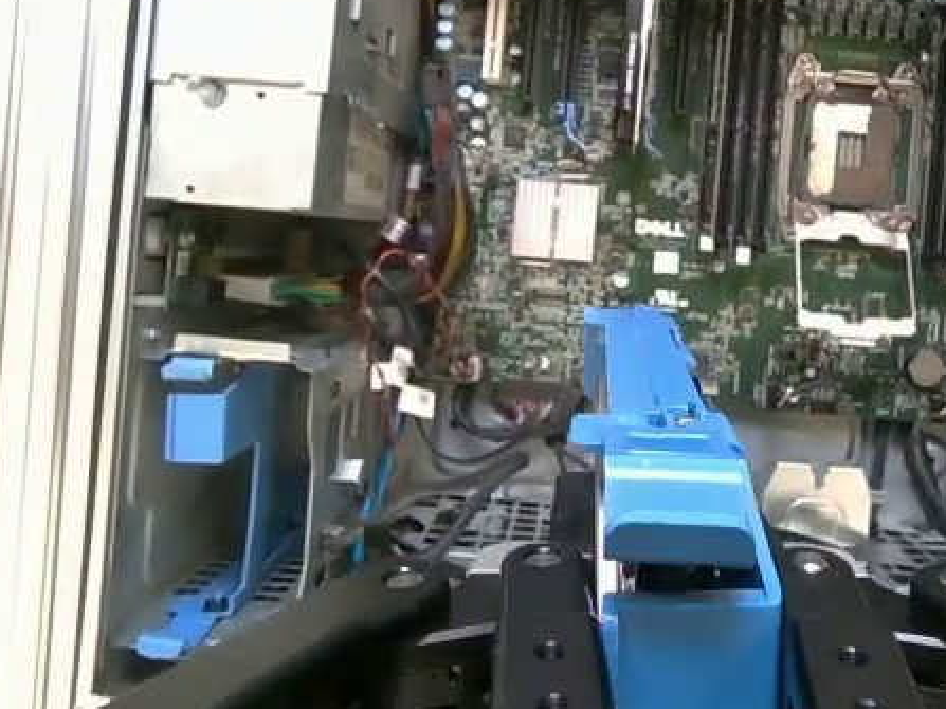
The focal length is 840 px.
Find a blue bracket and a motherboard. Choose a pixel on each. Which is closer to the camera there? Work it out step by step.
Blue bracket: pixel (695, 657), depth: about 10.3 cm
Motherboard: pixel (737, 92), depth: about 45.6 cm
Comparison: 10.3 < 45.6
Closer: blue bracket
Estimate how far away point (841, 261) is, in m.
0.460
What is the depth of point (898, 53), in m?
0.461
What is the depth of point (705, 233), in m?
0.454
